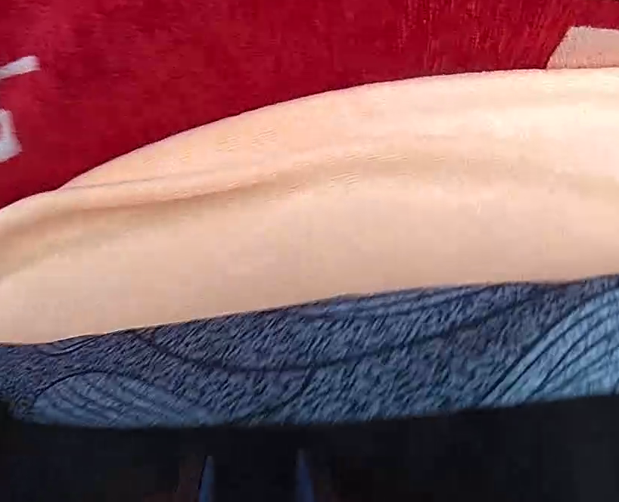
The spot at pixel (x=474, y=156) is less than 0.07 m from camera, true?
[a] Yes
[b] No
b
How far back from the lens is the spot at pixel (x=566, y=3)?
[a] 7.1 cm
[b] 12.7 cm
b
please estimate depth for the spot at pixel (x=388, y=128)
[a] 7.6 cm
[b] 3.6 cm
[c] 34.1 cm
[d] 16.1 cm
d
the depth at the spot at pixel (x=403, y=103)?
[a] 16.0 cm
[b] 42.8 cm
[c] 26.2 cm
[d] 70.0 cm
a
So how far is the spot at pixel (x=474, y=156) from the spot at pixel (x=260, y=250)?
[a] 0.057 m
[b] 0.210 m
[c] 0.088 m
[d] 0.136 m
c
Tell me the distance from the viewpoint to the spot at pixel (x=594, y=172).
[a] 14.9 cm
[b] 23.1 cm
a
